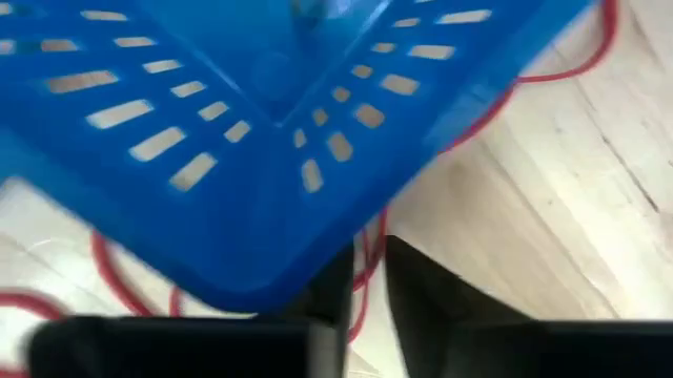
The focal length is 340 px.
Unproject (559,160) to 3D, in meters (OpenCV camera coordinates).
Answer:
(0.068, -0.009, 0.104)

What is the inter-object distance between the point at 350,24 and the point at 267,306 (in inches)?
3.02

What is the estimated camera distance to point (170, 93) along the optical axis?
0.256 feet

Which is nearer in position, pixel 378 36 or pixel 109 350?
pixel 109 350

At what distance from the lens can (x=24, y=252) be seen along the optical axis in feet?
0.32

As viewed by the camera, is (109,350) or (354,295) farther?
(354,295)

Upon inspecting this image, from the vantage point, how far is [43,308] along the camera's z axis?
10.4 centimetres

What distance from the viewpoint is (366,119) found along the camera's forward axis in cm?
6.5

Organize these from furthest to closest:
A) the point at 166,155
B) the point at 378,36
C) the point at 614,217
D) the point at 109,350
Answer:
the point at 614,217 > the point at 378,36 > the point at 166,155 > the point at 109,350

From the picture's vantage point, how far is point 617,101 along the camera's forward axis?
0.326ft

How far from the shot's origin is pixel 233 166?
75mm

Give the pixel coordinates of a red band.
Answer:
(366, 244)

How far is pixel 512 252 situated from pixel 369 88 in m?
0.08

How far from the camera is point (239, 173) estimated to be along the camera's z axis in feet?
0.24

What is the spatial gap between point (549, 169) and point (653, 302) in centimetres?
7.2

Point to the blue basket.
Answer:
(263, 137)

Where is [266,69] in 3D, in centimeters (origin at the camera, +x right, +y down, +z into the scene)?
(-2.0, -3.4, 9.6)

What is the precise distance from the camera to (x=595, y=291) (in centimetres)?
12.0

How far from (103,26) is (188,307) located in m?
0.08
